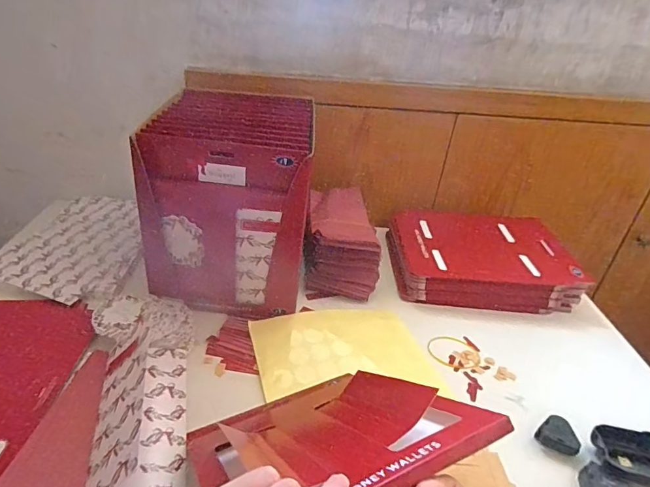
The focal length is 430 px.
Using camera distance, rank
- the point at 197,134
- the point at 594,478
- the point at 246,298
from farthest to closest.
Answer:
1. the point at 246,298
2. the point at 197,134
3. the point at 594,478

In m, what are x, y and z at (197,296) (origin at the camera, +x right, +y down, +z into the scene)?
(-0.170, 0.070, 0.555)

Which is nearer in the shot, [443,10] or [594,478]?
[594,478]

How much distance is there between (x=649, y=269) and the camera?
3.244ft

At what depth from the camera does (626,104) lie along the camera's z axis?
31.20 inches

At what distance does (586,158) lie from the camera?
837mm

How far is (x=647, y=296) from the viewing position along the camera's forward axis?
3.396ft

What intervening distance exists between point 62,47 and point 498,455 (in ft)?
2.806

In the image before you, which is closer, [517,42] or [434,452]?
[434,452]

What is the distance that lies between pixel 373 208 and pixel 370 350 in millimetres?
356

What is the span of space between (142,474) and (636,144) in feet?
3.108

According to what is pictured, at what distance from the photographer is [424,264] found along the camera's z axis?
2.146 feet

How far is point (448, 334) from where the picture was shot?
59.9 cm

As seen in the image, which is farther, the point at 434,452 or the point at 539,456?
the point at 539,456

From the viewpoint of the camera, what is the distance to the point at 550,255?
0.705 m

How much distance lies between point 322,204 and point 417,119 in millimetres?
233

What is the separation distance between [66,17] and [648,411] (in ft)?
3.185

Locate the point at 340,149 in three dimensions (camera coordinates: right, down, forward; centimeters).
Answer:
(2.6, -16.7, 76.2)

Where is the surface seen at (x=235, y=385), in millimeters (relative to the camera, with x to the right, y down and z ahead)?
(-104, 163, 483)

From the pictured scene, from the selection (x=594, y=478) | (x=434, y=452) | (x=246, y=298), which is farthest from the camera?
(x=246, y=298)

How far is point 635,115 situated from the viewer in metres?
0.804

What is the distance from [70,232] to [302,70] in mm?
469

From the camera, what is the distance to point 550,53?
74.1cm
